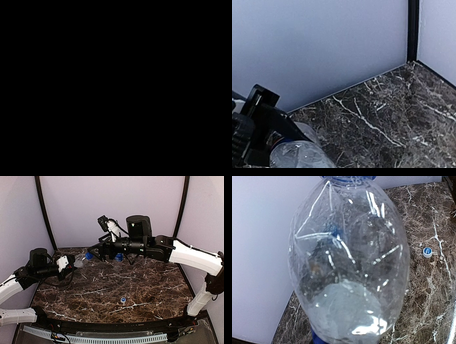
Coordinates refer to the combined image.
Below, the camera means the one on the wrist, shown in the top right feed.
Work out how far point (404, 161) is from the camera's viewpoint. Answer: Estimated at 20.0 in.
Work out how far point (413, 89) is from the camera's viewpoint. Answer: Estimated at 27.8 in.
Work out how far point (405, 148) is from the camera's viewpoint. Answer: Estimated at 21.2 in.
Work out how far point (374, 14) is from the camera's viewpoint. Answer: Estimated at 27.7 in.
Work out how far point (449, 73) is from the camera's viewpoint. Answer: Estimated at 28.7 in.
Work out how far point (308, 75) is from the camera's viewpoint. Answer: Estimated at 27.6 in.
